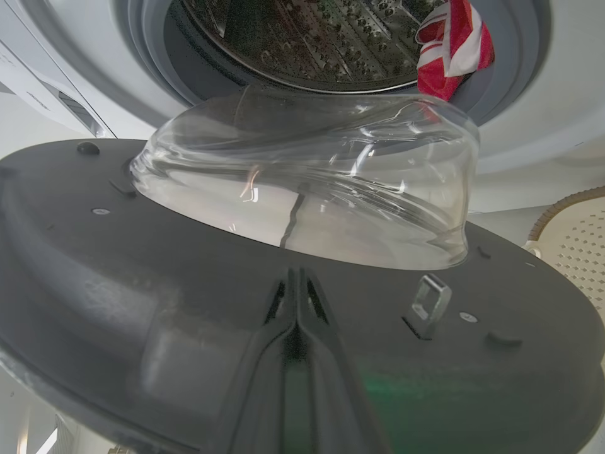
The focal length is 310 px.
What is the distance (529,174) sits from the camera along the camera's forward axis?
0.402m

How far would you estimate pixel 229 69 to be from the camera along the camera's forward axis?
1.093 ft

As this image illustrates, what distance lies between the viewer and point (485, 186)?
1.574ft

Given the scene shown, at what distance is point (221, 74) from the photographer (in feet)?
1.074
